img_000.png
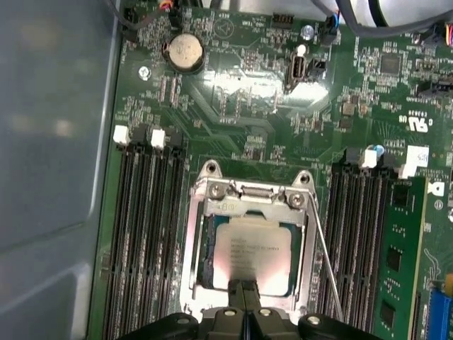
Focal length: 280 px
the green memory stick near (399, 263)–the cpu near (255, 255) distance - 3.0 in.
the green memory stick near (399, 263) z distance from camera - 5.7 in.
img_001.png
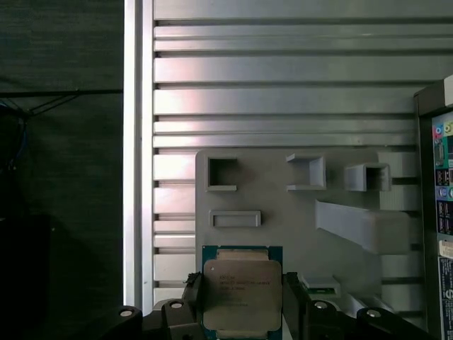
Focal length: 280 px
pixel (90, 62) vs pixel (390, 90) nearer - Pixel (390, 90).
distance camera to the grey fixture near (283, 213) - 13.0 in.
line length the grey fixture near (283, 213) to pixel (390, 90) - 7.9 in.
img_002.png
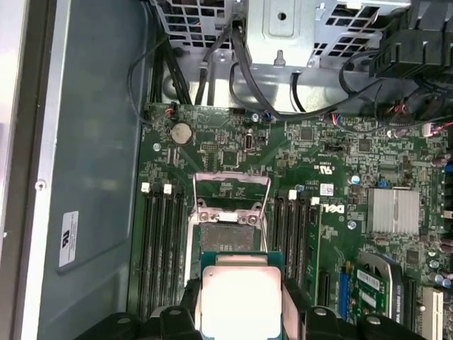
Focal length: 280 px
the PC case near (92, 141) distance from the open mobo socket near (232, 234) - 5.9 in.
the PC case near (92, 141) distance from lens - 7.1 in.
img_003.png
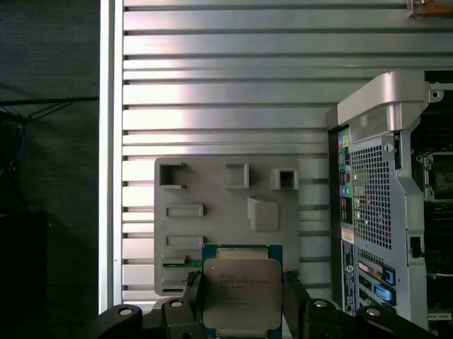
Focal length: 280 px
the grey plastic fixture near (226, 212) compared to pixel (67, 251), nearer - The grey plastic fixture near (226, 212).
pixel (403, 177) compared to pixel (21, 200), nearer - Pixel (403, 177).
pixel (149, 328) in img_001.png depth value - 4.0 in.
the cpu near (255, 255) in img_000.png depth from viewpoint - 6.3 in.
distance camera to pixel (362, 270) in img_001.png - 12.9 in.
